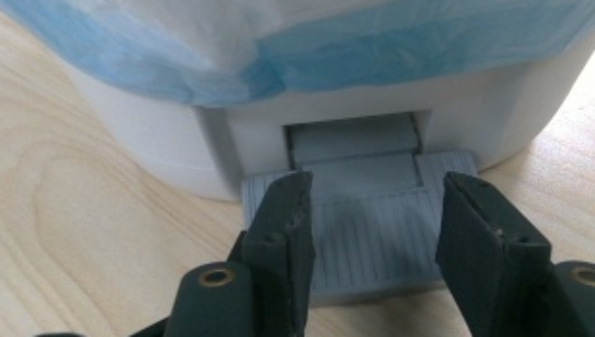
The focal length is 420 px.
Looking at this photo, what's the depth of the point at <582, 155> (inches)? 5.3
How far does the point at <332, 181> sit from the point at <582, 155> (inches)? 3.7
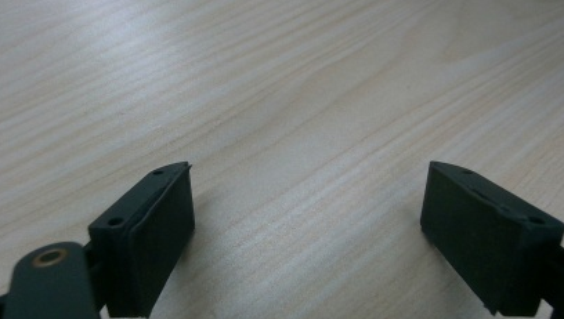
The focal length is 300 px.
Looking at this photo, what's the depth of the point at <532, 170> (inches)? 4.5
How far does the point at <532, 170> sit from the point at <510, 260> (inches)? 2.9
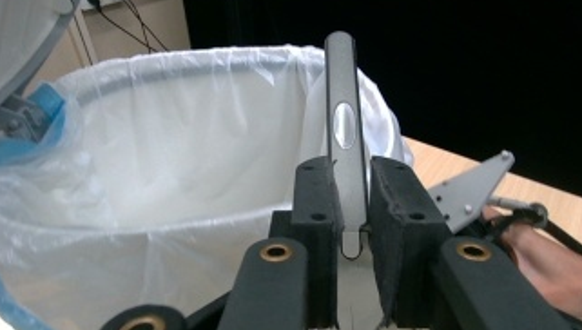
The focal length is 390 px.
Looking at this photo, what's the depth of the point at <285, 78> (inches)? 12.0
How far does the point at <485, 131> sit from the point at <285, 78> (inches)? 33.4
